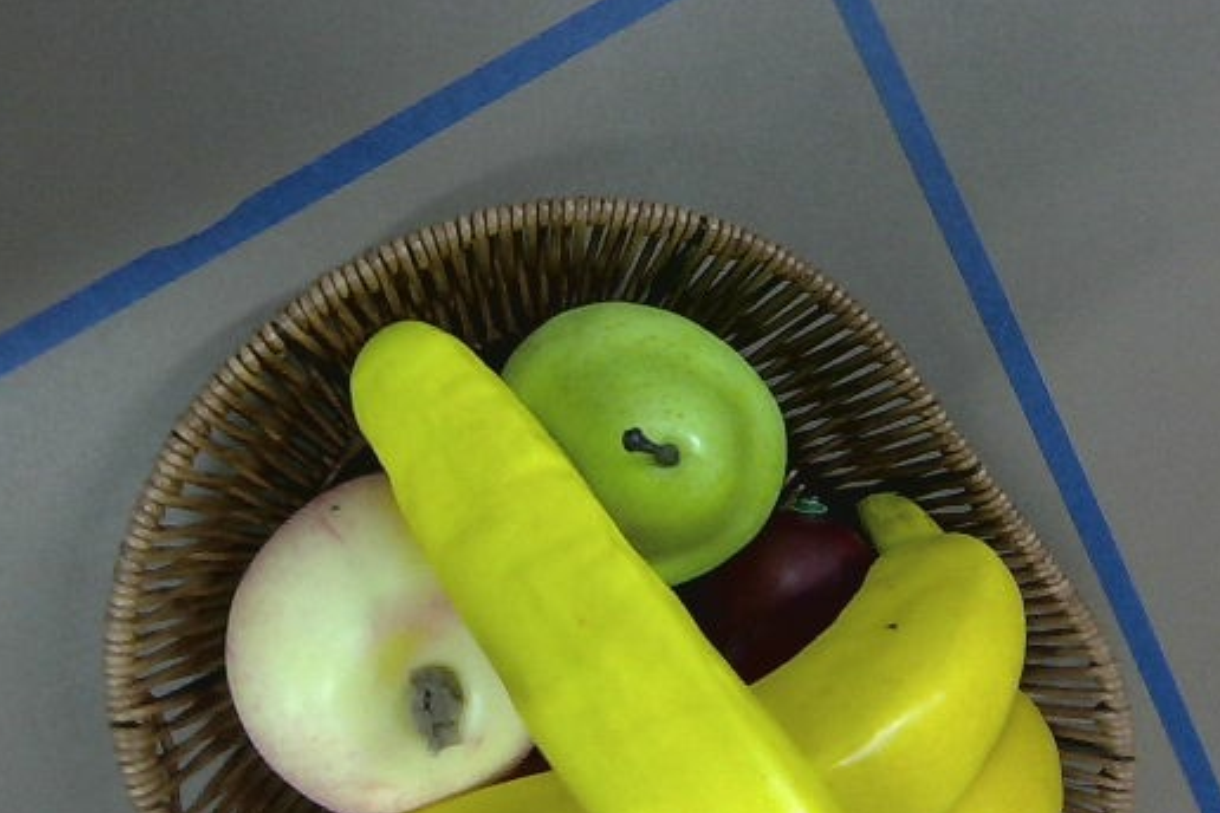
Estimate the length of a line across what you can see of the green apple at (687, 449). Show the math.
True span ≈ 6.2 cm
Endpoints: (578, 308), (752, 532)
Apparent span = √((752 - 578)² + (532 - 308)²) = 284 px
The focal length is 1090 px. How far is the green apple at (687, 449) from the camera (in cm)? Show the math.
Depth = focal length · true span / apparent span = 1090 · 6.2 / 284 = 23.8 cm
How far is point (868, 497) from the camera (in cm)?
27.9
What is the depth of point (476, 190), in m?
0.277
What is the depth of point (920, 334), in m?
0.298
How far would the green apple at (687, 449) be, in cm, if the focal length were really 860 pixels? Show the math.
Depth = focal length · true span / apparent span = 860 · 6.2 / 284 = 18.8 cm
